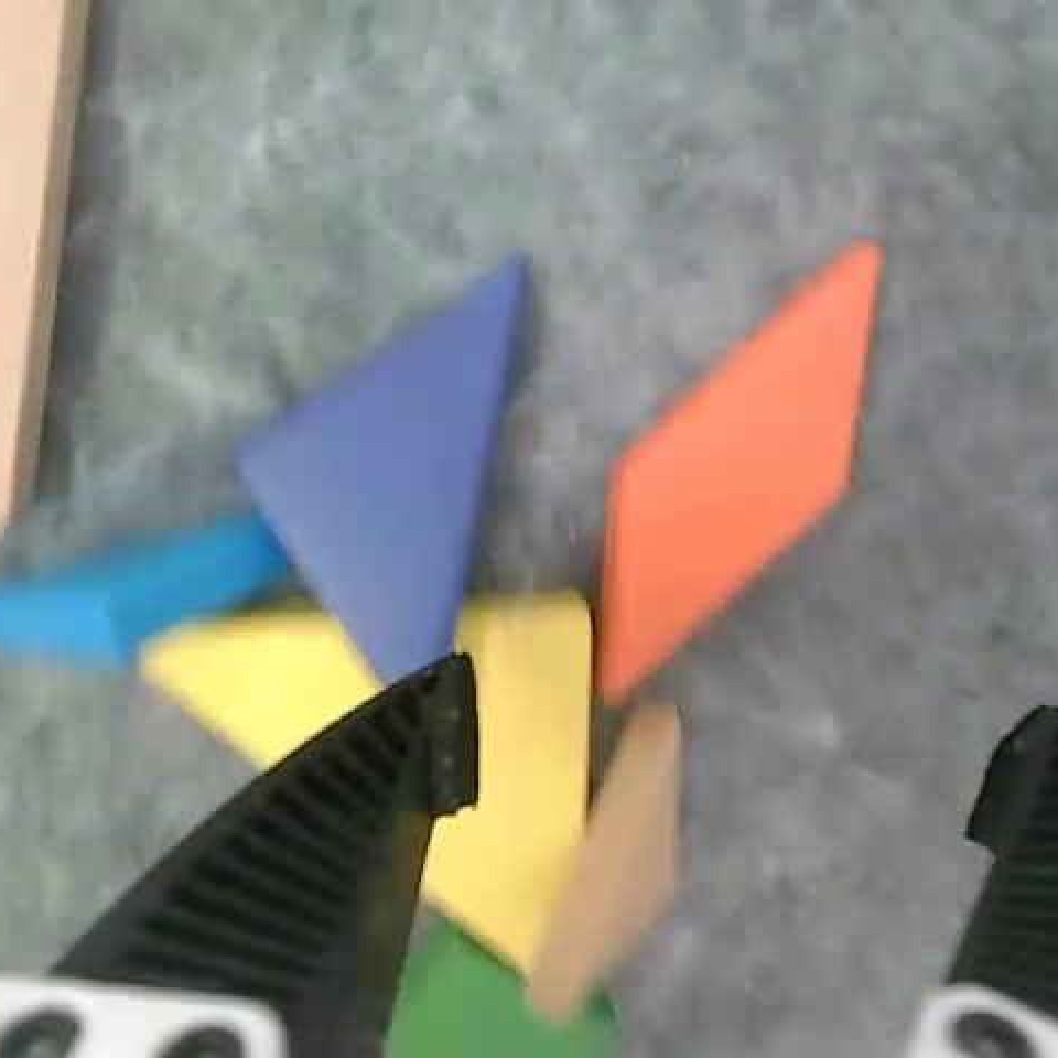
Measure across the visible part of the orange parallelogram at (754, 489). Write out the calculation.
Physical size ≈ 2.8 cm
Endpoints: (675, 403), (798, 536)
Apparent size = √((798 - 675)² + (536 - 403)²) = 181 px
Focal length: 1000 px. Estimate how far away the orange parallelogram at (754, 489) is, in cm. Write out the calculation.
Distance from the camera = focal length × physical size / apparent size = 1000 × 2.8 / 181 = 15.5 cm
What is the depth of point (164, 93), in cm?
12.9
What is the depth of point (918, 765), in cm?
18.2
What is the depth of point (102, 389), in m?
0.14
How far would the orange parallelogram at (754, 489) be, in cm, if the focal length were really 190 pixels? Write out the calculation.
Distance from the camera = focal length × physical size / apparent size = 190 × 2.8 / 181 = 2.9 cm
